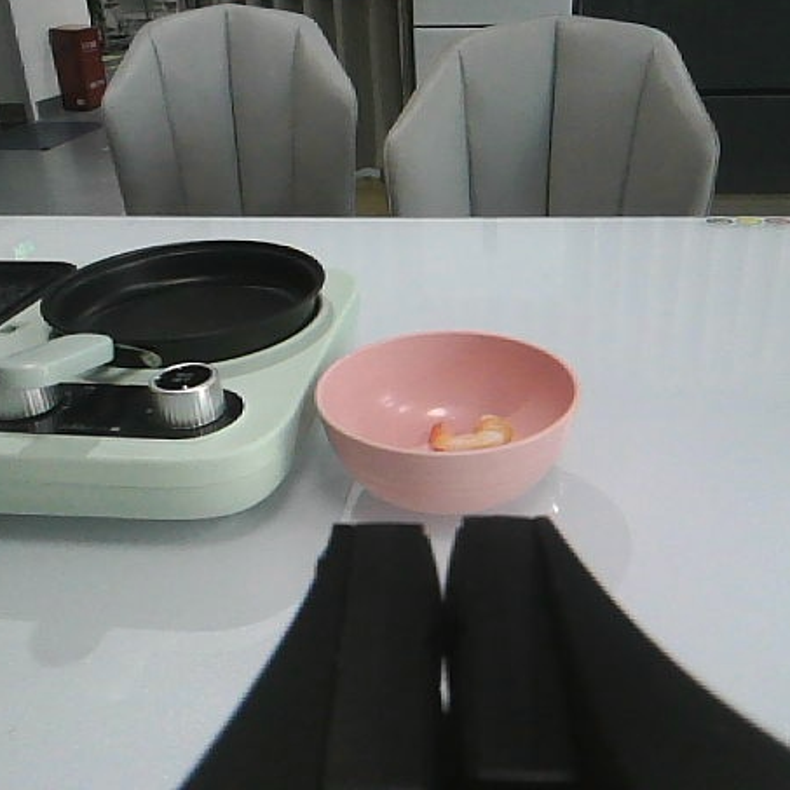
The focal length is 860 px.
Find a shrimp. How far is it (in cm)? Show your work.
Pixel: (490, 431)
Opposite edges: (429, 440), (512, 427)
Size in the image = √((512 − 429)² + (440 − 427)²) = 84 px
Actual size ≈ 4.5 cm
Depth = focal length × actual size ÷ size in the image = 860 × 4.5 ÷ 84 = 46.1 cm
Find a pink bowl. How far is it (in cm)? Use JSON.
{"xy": [382, 396], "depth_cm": 47.1}
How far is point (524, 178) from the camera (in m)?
1.33
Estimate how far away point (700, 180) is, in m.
1.17
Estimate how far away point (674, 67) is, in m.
1.22
